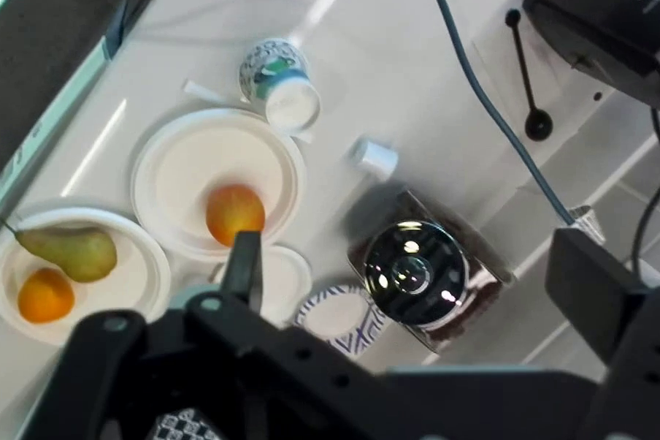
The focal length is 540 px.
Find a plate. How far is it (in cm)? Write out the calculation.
Position in the image: (187, 166)
Opposite edges: (134, 213), (300, 152)
Size in the image = √((300 − 134)² + (213 − 152)²) = 177 px
Physical size ≈ 22.7 cm
Distance = focal length × physical size / size in the image = 540 × 22.7 / 177 = 69.3 cm
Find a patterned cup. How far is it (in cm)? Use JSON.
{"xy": [280, 83], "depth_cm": 54.6}
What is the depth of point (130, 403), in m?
0.10
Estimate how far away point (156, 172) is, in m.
0.67
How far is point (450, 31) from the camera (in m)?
0.67
